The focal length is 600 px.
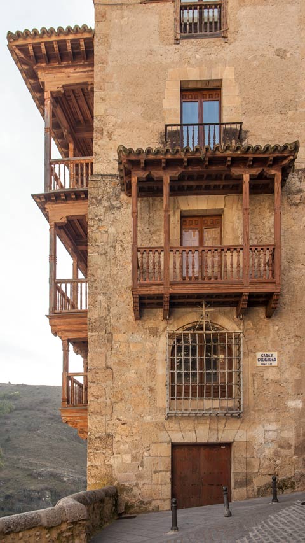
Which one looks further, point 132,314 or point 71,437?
point 71,437

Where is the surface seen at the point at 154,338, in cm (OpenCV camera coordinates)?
(5, 151, 1352)

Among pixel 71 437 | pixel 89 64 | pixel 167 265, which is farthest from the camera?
pixel 71 437

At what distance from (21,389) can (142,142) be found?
55959 millimetres

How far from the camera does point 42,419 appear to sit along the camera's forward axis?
49.7 m

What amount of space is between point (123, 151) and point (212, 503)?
7.70 meters

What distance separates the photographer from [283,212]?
13.8 metres

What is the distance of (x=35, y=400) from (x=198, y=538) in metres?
49.9

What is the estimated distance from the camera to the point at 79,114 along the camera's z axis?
18.1m

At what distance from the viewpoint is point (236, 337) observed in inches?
527

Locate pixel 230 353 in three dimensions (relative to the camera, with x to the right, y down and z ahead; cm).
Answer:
(177, 185, 1362)

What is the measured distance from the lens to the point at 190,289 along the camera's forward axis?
1274cm

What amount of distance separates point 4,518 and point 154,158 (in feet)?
25.1

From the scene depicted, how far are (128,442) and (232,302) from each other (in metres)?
3.81

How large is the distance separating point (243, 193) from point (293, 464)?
5843mm

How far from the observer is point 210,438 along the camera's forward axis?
13.0m

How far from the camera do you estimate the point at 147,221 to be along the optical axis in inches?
553

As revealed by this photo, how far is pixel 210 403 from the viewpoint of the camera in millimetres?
13180

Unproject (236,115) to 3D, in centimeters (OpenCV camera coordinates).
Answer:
(200, -370, 1436)

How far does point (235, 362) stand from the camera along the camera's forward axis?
1338 centimetres

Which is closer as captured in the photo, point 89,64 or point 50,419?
point 89,64

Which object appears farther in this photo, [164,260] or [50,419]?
[50,419]

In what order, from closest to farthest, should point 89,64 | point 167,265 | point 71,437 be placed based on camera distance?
point 167,265
point 89,64
point 71,437
